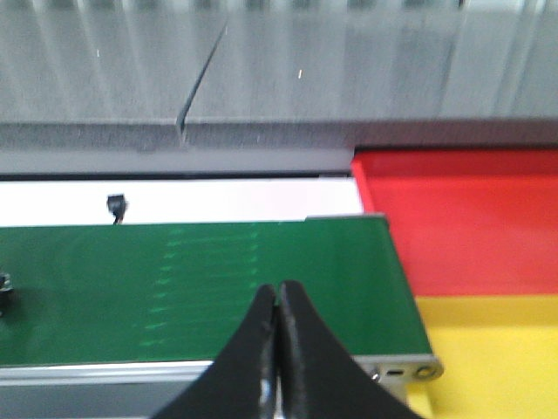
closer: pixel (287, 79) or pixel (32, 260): Pixel (32, 260).
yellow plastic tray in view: Yes.
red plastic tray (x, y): (453, 218)
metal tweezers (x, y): Not found.
